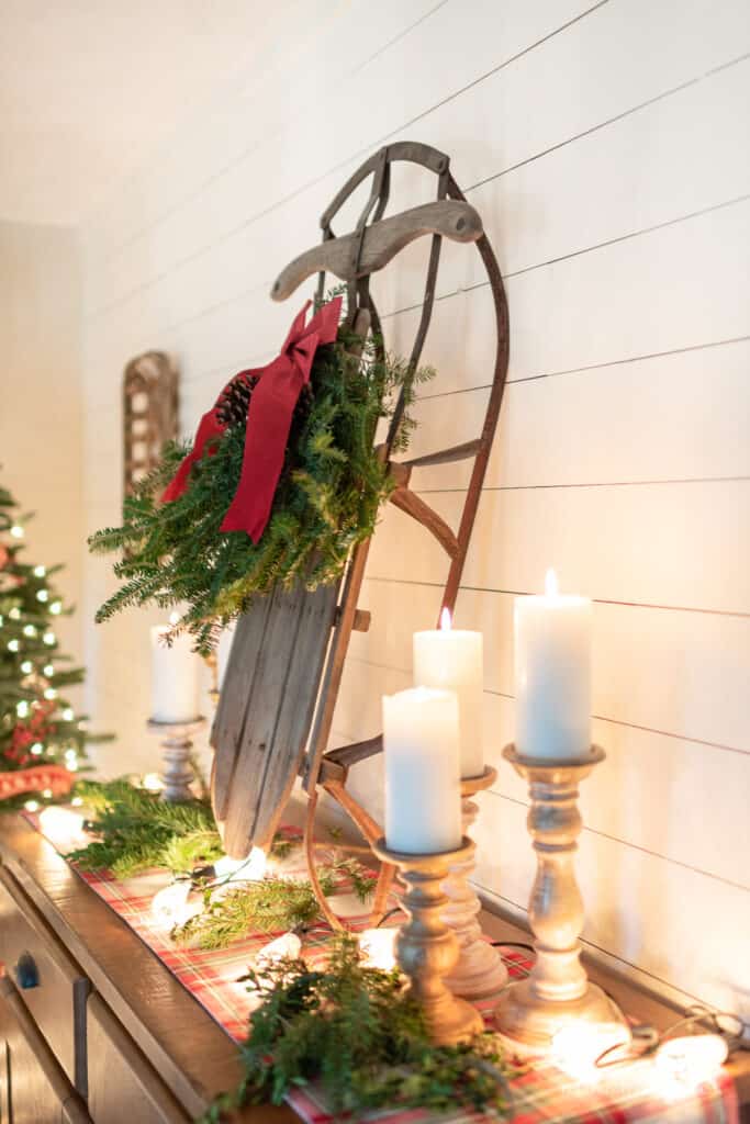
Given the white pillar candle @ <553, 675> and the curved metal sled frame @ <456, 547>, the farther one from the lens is the curved metal sled frame.
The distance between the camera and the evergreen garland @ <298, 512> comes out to 175 centimetres.
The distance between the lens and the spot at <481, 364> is 188 centimetres.
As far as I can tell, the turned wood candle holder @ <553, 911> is 149 centimetres from the camera.
